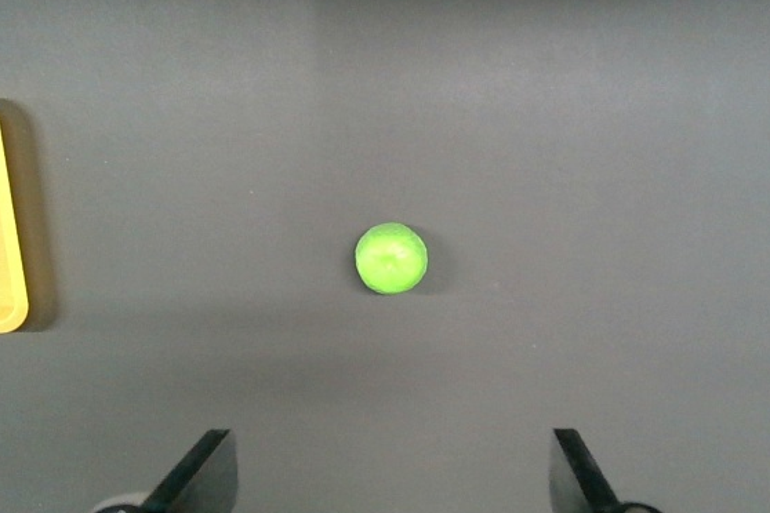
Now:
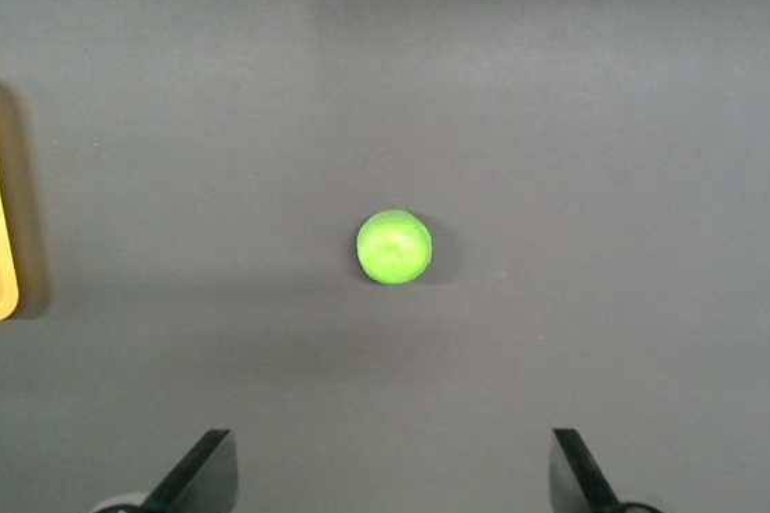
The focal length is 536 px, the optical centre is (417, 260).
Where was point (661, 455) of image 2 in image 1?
[654, 462]
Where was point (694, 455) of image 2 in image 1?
[686, 462]
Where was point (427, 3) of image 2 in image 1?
[421, 27]
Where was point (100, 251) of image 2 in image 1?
[107, 264]
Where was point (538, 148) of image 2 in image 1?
[529, 163]
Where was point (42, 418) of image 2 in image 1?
[46, 429]
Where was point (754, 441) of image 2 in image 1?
[744, 448]
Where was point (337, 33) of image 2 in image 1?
[336, 56]
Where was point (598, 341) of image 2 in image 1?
[589, 349]
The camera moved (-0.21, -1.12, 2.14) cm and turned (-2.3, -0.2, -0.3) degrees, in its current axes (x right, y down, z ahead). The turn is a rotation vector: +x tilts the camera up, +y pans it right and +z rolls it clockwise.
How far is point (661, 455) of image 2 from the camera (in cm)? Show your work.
Same point in image 1: (654, 462)
Lens distortion: small
Without the rotation = (654, 462) rotated by (2.3, 0.2, 0.3) degrees = (652, 439)
Parallax in y = 439 − 455 = -16 px
Pixels from centre = 439 − 260 = 179 px
Depth = (focal length × move down − pixels from centre × move ahead) ÷ parallax = (536 × (-1.12) − 179 × 2.14) ÷ (-16) = (-600.32 − 383.06) ÷ (-16) = -983.38 ÷ (-16) = 61.5 cm
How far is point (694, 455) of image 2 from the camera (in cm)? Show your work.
Same point in image 1: (686, 462)
Lens distortion: small
Without the rotation = (686, 462) rotated by (2.3, 0.2, 0.3) degrees = (684, 439)
Parallax in y = 439 − 455 = -16 px
Pixels from centre = 439 − 260 = 179 px
Depth = (focal length × move down − pixels from centre × move ahead) ÷ parallax = (536 × (-1.12) − 179 × 2.14) ÷ (-16) = (-600.32 − 383.06) ÷ (-16) = -983.38 ÷ (-16) = 61.5 cm
